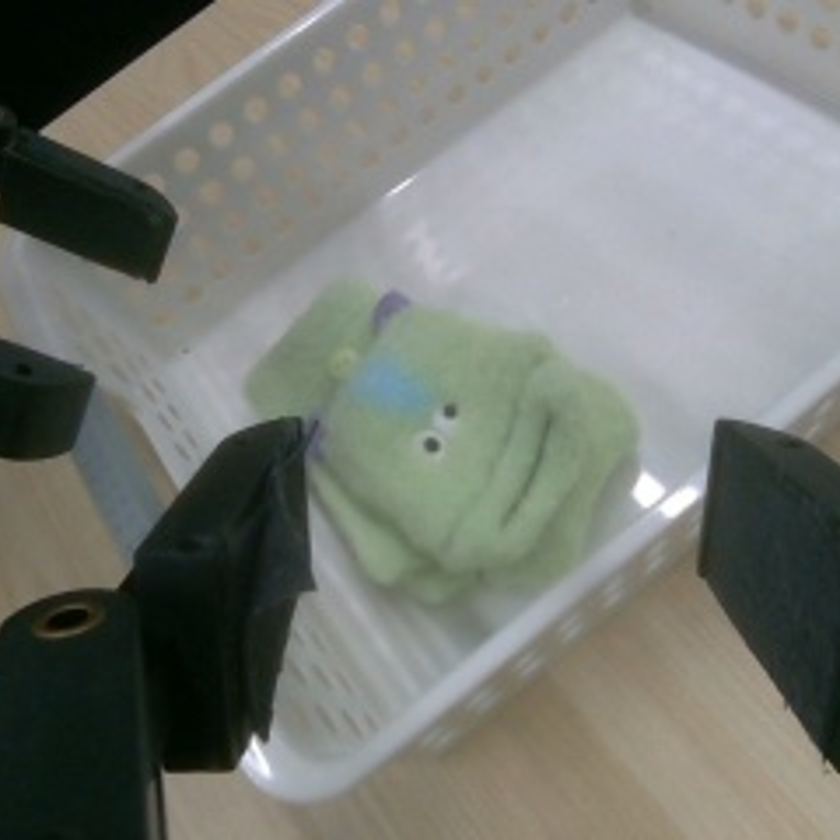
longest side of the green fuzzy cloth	119 millimetres.
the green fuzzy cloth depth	214 millimetres.
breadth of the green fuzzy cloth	79 millimetres.
